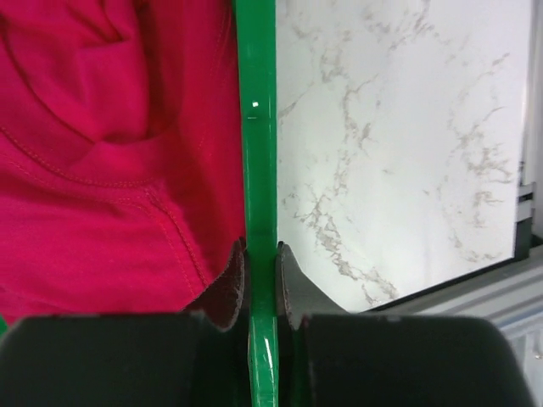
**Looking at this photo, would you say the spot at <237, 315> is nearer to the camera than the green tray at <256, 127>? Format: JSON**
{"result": true}

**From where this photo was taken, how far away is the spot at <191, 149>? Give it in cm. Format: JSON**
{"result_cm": 21.9}

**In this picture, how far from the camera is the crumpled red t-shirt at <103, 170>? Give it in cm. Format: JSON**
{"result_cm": 21.2}

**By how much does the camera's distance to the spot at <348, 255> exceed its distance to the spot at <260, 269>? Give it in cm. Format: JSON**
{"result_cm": 16.6}

